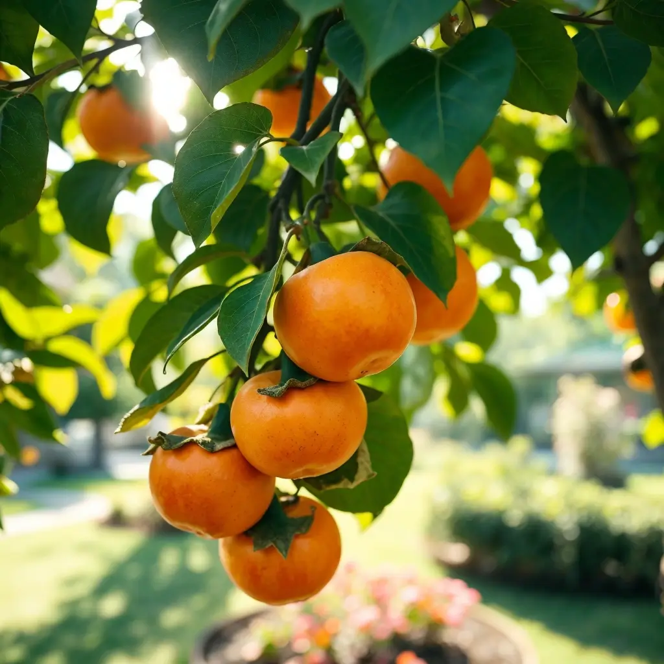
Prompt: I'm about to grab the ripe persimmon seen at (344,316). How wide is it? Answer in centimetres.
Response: To grasp the ripe persimmon seen at (344,316), the gripper must open about 7.4 cm.

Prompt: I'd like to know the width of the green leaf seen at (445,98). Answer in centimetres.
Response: The real width of the green leaf seen at (445,98) is roughly 7.4 cm.

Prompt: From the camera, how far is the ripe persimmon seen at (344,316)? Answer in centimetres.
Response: The estimated depth of the ripe persimmon seen at (344,316) from the camera is 53.6 cm.

